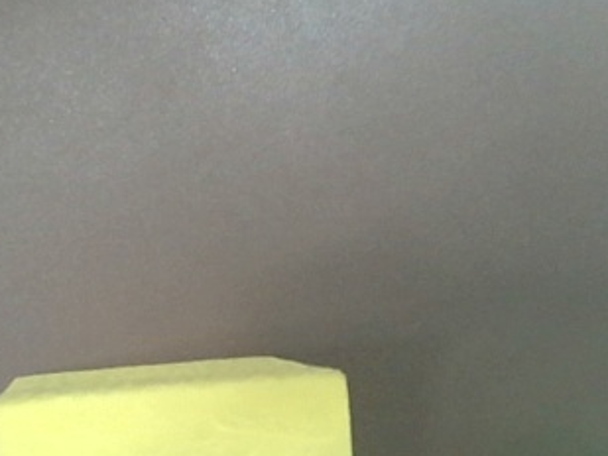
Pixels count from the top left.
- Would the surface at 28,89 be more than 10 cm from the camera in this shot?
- Yep.
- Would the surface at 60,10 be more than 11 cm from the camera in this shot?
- Yep.
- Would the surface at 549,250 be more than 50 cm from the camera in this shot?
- Nope.
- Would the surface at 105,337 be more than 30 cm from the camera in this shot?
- Nope.
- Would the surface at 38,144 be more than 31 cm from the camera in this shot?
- Nope.
